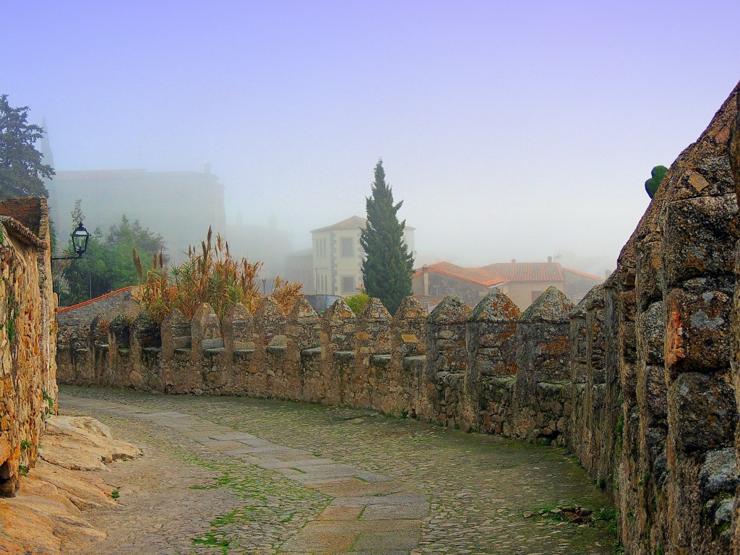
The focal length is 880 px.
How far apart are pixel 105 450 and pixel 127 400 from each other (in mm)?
8701

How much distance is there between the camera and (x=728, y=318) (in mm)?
2756

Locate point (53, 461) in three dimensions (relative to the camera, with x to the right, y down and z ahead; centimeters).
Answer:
(-284, 165, 789)

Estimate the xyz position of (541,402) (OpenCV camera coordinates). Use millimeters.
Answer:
(1897, 1378, 9727)

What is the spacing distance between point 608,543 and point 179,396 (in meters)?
13.9

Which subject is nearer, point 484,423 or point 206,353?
point 484,423

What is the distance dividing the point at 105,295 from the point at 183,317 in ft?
50.6

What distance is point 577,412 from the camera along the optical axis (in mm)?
8617

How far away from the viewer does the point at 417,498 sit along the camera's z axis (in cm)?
735

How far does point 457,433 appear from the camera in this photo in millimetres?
11008

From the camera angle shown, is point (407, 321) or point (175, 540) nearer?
point (175, 540)

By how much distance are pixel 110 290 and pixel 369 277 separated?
14.4 m

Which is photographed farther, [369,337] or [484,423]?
[369,337]

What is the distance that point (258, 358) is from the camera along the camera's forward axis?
1725cm

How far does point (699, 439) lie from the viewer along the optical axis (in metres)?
2.84

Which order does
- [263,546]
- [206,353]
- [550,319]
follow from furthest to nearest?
[206,353], [550,319], [263,546]

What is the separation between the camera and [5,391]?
6.15 meters

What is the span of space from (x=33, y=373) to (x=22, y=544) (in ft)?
12.1

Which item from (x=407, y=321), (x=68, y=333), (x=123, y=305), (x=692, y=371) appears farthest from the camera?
(x=123, y=305)

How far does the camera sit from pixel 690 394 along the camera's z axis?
2.83m

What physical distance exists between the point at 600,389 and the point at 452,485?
1613 millimetres

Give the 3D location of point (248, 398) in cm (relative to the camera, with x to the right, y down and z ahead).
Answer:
(-237, 235, 1711)

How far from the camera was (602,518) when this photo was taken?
611cm
